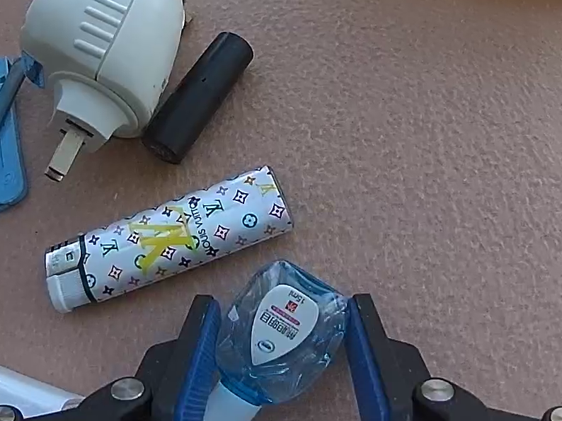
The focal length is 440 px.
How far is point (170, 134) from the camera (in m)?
0.14
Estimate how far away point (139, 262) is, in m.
0.13
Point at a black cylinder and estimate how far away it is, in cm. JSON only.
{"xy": [178, 122], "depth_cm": 14.2}
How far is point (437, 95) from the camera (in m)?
0.16
